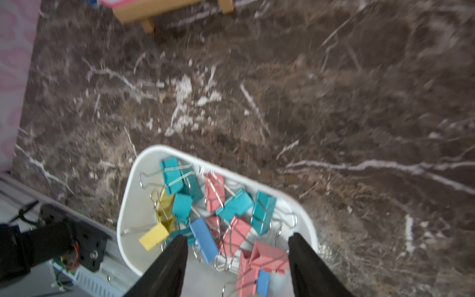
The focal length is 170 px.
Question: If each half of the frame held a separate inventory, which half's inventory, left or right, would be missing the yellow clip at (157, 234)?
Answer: Right.

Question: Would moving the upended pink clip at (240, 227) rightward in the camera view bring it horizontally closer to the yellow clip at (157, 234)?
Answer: No.

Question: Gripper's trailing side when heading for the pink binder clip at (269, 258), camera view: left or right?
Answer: Left.

